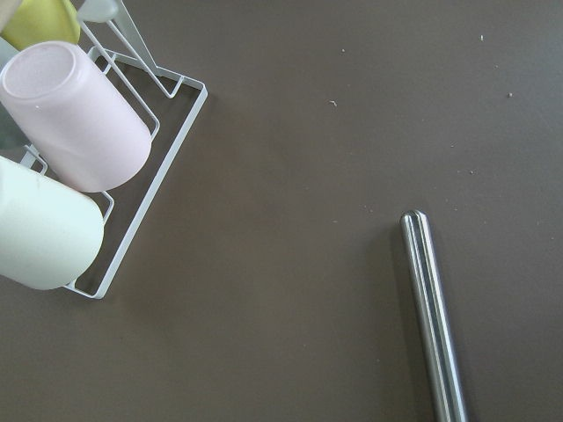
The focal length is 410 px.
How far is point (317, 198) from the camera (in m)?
0.385
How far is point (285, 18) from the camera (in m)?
0.444
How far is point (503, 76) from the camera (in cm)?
41.6
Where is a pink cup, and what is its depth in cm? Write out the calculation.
Pixel: (71, 112)
Opposite edges: (35, 145), (112, 86)
Apparent size = √((112 - 35)² + (145 - 86)²) = 97 px
Actual size ≈ 6.2 cm
Distance from the camera = focal length · actual size / apparent size = 410 · 6.2 / 97 = 26.2 cm
